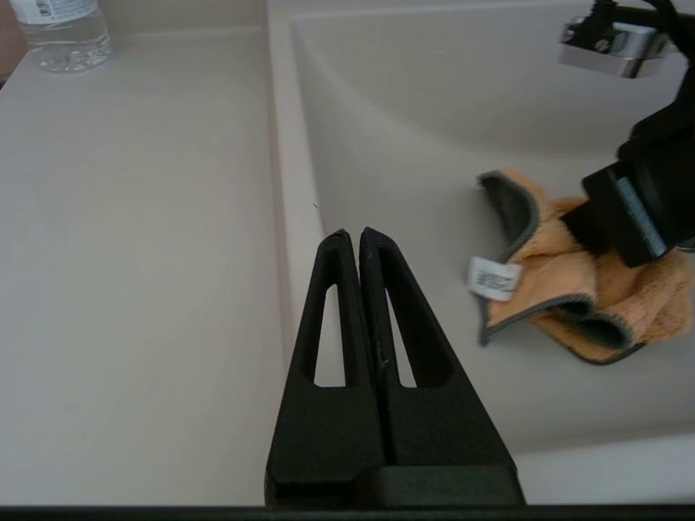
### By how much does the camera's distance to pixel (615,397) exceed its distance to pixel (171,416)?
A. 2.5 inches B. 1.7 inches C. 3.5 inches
C

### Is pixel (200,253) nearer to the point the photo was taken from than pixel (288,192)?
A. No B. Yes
A

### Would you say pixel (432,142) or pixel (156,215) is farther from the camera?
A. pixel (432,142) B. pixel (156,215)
A

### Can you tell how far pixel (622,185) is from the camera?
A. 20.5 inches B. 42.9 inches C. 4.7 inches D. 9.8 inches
D

